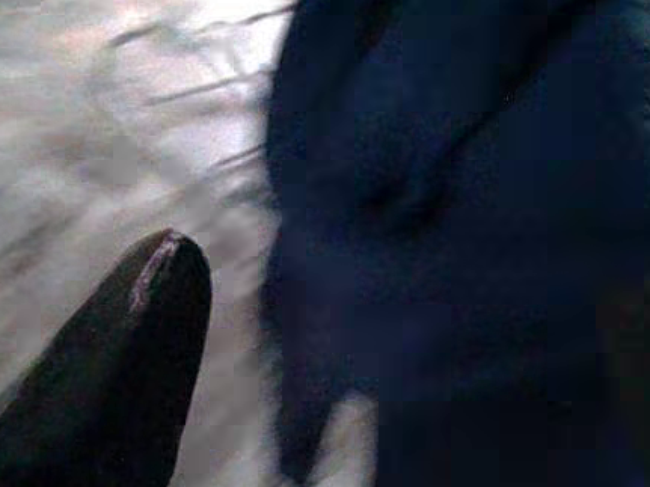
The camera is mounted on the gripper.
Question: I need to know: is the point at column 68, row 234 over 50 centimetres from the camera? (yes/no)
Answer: Yes

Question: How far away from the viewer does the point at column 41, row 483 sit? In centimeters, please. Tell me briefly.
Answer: 6.2 centimetres.

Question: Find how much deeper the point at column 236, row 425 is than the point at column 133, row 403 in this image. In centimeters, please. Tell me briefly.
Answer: Around 76.9 centimetres, I think.

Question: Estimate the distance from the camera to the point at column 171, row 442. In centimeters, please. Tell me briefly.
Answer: Around 8.6 centimetres.

